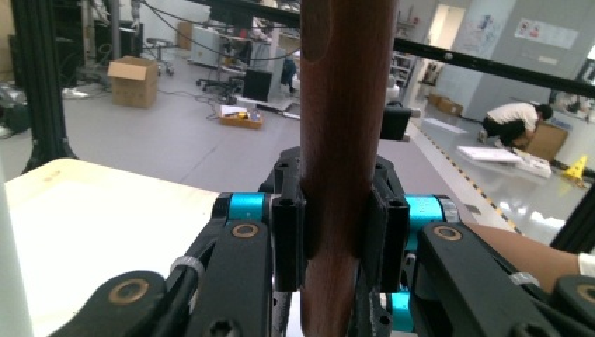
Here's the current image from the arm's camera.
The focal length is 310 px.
(1) Which is closer to where the photo was taken from, the wooden handle at (343, 141) or the spot at (194, 219)?
Solution: the wooden handle at (343, 141)
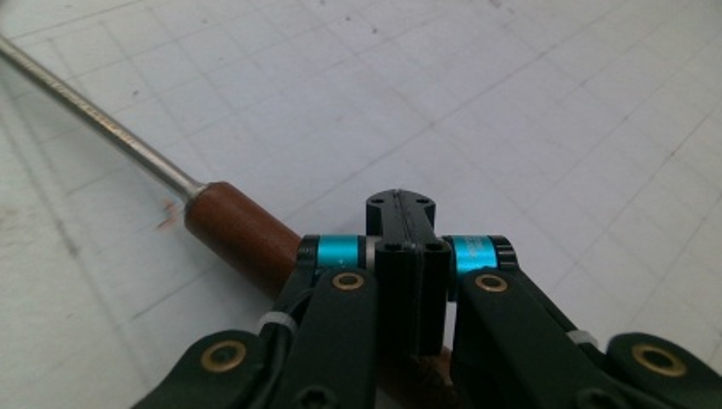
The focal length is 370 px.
(2) Which is closer to where the photo was taken from, the handle at (242, 230) or the steel shaft at (92, 120)?
Solution: the handle
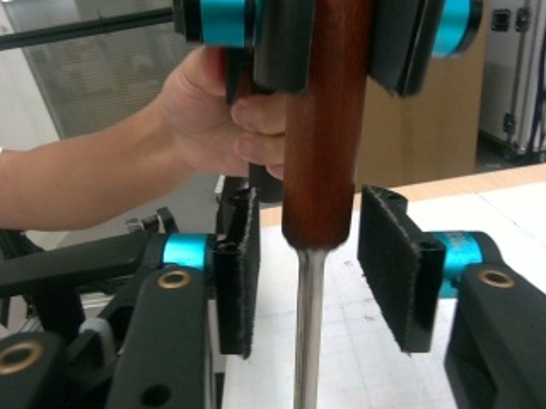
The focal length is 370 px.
(3) Which is closer to where the photo was taken from, the spot at (34, 135) or the spot at (483, 167)?
Solution: the spot at (483, 167)
